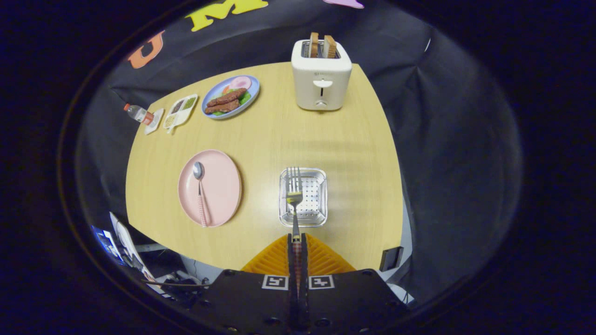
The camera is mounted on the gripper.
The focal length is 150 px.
For the spot at pixel x=225, y=77 and the spot at pixel x=369, y=184, how much farther from the camera is the first? No need to be exact.
Answer:
About 4 inches.
Am I right that the spot at pixel x=186, y=101 is closer to the camera than the spot at pixel x=243, y=228, or not?
Answer:
No.
Work out how far the spot at pixel x=326, y=108 is from the camera's viewpoint. No need to be exact.
Answer:
About 14 inches.
Compute the depth of the spot at pixel x=378, y=142 in camera coordinates. No need to be exact.
Answer:
About 14 inches.
Along the viewing direction, how far away is the spot at pixel x=391, y=208? No need to be exact.
Answer:
About 12 inches.
